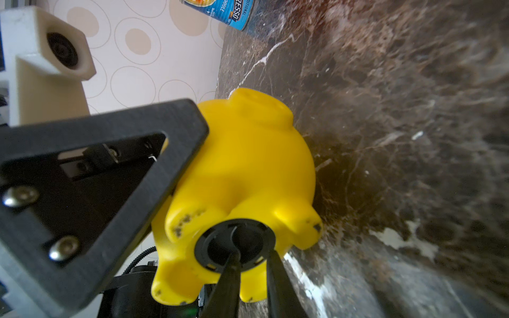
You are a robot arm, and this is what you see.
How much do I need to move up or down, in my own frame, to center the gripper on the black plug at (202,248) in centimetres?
1.6 cm up.
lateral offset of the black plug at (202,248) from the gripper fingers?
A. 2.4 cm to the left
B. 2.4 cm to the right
A
